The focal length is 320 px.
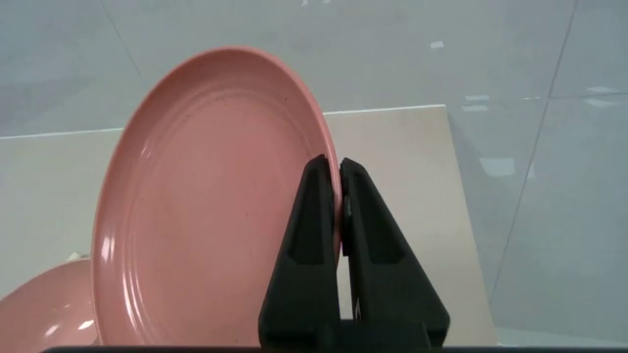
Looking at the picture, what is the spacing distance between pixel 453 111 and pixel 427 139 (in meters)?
0.169

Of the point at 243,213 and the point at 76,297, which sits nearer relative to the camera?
the point at 243,213

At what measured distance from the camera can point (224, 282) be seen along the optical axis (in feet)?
0.483

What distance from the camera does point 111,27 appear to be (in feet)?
2.155

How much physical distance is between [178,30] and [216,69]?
0.558m

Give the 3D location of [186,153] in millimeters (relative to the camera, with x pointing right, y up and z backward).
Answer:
(-69, 13, -179)

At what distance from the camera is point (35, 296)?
32.7cm

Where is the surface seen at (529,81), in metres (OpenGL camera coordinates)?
(0.371, 0.162, -0.536)

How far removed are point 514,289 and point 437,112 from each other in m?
0.674

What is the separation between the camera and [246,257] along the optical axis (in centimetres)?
14.5

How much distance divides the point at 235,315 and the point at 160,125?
118mm

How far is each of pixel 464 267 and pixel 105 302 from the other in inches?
11.12

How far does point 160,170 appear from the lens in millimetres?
185

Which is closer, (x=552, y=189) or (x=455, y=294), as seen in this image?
(x=455, y=294)

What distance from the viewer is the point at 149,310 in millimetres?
161

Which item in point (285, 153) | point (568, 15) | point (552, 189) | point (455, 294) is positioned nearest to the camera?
point (285, 153)

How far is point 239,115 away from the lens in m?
0.163

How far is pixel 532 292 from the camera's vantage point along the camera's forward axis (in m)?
0.881

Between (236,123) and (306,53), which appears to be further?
(306,53)

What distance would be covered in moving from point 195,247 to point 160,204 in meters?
0.038

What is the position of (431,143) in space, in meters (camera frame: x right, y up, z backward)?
(0.174, 0.049, -0.461)

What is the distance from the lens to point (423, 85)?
583 millimetres

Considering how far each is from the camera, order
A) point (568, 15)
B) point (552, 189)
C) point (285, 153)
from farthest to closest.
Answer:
point (552, 189)
point (568, 15)
point (285, 153)
